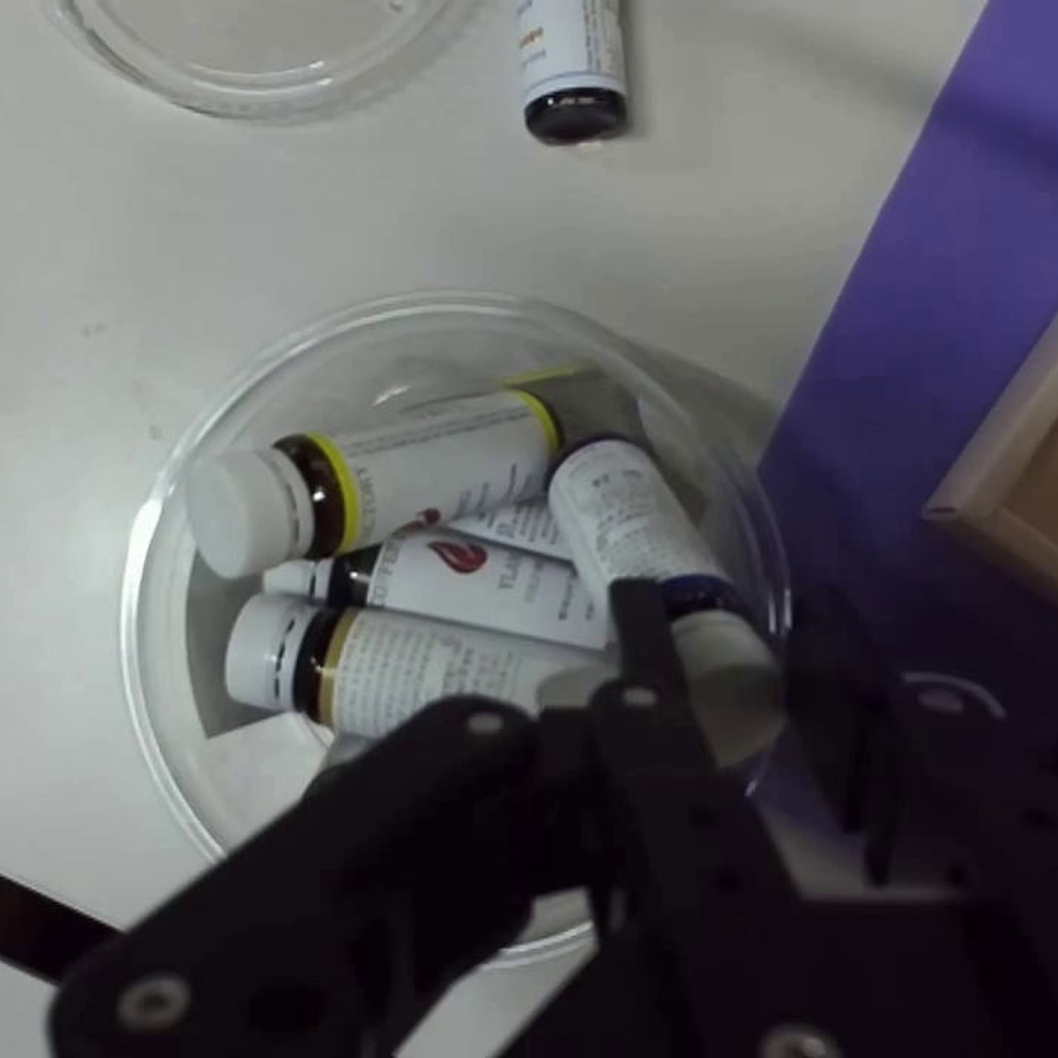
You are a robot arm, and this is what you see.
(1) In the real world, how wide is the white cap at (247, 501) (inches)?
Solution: 0.8 inches.
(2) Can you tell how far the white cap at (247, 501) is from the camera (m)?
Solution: 0.181 metres.
